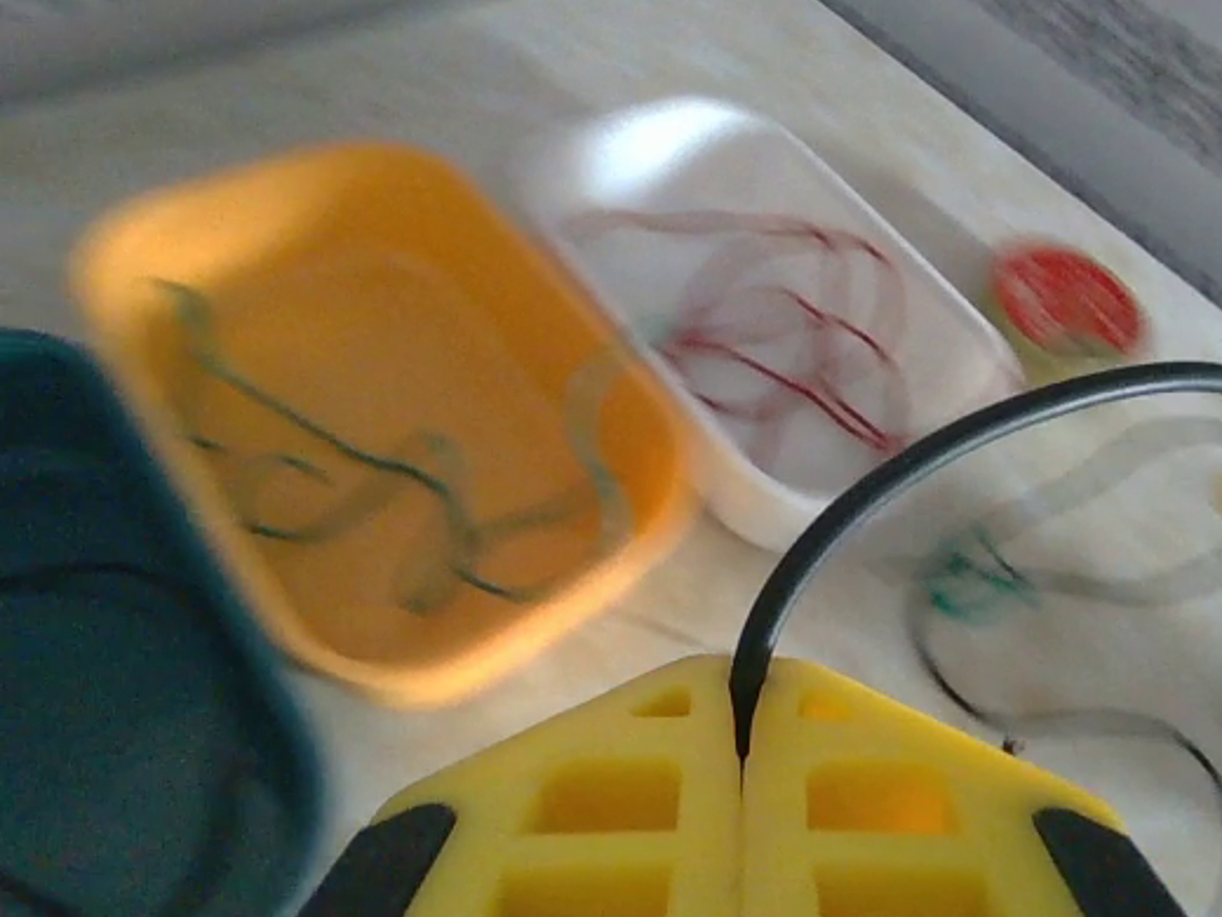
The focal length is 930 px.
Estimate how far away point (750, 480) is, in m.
0.363
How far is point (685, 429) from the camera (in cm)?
37.1
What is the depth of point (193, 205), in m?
0.388
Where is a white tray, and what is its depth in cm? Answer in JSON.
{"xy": [689, 154], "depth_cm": 51.9}
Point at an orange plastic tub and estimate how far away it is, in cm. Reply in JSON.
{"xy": [403, 424], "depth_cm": 41.0}
